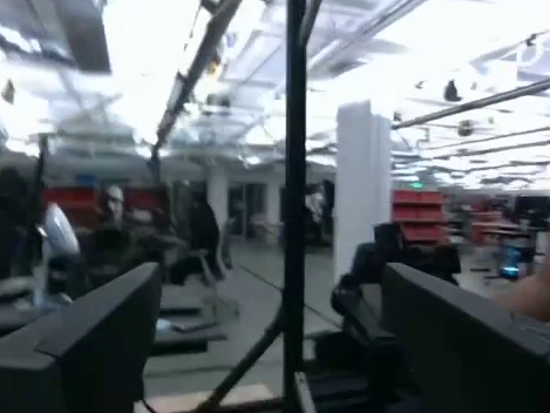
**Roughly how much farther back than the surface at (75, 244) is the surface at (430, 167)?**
4.7 m

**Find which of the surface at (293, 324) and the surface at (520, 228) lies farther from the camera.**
the surface at (520, 228)

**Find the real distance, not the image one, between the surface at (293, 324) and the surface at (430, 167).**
5.5 m

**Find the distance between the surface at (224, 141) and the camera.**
5.1 m

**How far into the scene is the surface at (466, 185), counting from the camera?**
5.8 m

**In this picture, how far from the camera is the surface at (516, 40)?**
4.4 m

